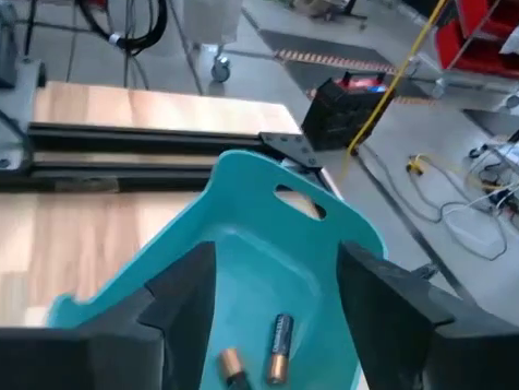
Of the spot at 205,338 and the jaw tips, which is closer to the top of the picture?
the jaw tips
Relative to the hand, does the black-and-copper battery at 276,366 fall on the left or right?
right
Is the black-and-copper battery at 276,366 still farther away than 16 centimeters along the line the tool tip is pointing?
no
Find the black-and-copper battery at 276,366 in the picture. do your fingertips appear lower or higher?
higher
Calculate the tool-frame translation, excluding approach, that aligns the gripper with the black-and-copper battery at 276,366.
1.3 centimeters right and 13.5 centimeters down
